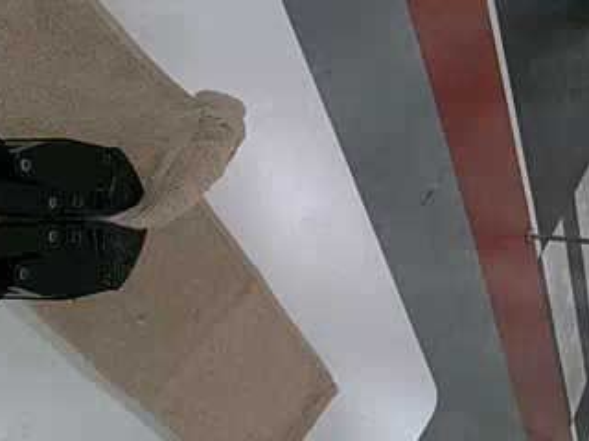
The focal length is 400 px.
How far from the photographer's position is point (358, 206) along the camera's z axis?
0.545 meters

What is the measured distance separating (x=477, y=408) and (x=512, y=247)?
3.834ft

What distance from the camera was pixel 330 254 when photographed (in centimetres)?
51.8

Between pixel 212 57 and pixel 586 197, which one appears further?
pixel 586 197

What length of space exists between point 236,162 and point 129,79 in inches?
5.14

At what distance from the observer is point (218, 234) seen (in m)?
0.402

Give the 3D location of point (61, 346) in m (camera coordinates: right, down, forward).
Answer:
(-0.191, 0.104, 0.318)

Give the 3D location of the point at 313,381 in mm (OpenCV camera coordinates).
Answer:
(24, 202, 499)

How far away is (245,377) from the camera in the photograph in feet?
1.426

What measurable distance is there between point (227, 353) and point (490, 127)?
2.669 meters

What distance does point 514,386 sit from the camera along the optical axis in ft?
10.425

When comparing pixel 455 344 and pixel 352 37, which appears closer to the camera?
pixel 352 37

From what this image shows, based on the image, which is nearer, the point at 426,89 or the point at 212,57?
the point at 212,57

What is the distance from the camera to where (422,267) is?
2163 mm

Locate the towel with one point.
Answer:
(201, 147)

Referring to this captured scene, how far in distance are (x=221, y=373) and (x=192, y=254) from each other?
13.4cm

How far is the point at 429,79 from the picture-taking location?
6.915 ft

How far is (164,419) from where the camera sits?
14.86 inches
